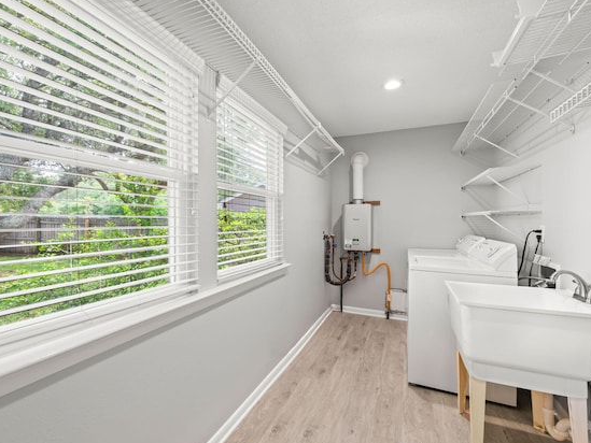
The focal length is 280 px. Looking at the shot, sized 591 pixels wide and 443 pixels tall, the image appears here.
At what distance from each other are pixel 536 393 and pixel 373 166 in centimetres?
275

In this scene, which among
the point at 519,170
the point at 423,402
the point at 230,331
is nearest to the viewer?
the point at 230,331

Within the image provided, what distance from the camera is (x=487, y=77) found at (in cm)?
223

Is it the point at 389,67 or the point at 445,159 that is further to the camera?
the point at 445,159

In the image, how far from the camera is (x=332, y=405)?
6.48ft

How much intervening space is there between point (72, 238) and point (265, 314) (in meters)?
1.44

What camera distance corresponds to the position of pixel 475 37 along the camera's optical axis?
1734 millimetres

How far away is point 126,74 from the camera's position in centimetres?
113

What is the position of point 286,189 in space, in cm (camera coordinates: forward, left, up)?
(257, 8, 29)

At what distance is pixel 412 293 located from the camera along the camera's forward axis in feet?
7.37

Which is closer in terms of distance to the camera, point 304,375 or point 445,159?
point 304,375

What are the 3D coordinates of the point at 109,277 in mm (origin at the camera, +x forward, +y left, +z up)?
(1062, 723, -220)

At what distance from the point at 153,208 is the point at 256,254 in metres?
1.06

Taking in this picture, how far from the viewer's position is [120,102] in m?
1.15

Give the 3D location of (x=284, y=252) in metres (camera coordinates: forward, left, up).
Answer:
(2.53, 0.10, -0.28)

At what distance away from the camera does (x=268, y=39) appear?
1.73m

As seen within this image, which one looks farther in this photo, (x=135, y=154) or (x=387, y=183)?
(x=387, y=183)

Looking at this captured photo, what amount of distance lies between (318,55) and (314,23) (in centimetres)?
32

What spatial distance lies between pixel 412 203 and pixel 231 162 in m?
2.64

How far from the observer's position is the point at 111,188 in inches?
42.7

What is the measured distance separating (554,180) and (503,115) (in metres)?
0.79

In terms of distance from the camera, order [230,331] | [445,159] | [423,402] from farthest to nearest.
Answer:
[445,159], [423,402], [230,331]

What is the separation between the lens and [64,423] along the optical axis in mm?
867
